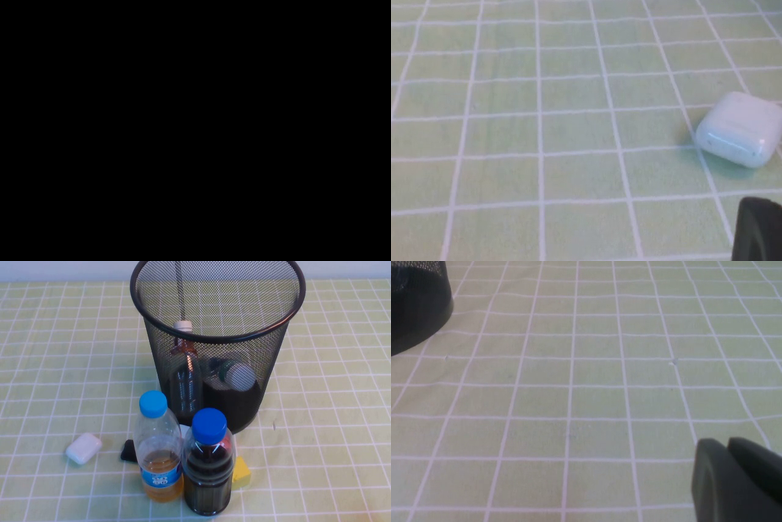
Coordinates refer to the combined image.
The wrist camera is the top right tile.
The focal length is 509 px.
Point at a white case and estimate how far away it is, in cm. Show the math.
Pixel: (741, 128)
Edges: (707, 113), (778, 143)
Apparent span = √((778 − 707)² + (143 − 113)²) = 77 px
Actual span ≈ 4.3 cm
Distance from the camera = focal length × actual span ÷ apparent span = 509 × 4.3 ÷ 77 = 28.4 cm
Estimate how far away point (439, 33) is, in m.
0.42
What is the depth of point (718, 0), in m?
0.46
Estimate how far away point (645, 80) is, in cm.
36.8
